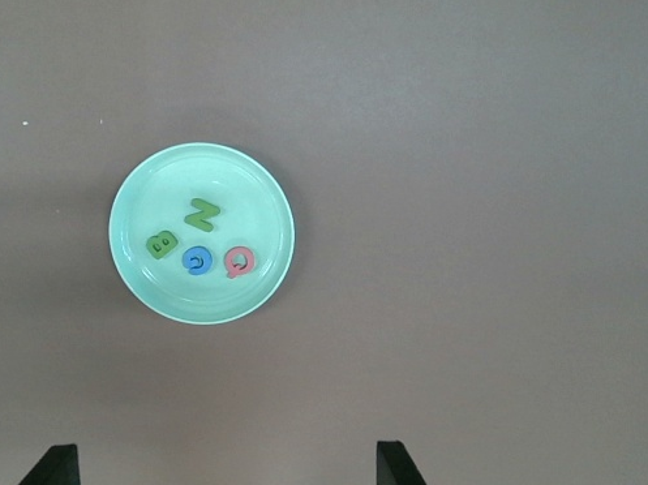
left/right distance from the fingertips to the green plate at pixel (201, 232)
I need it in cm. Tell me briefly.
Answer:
It comes to 5.2 cm left.
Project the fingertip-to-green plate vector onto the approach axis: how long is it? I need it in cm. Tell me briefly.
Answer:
40.6 cm along the approach axis.
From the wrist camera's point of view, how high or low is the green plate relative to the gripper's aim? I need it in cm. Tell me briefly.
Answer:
Move 5.2 cm up.
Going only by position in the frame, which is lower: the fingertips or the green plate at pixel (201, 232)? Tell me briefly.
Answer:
In the frame, the fingertips appear lower than the green plate at pixel (201, 232).
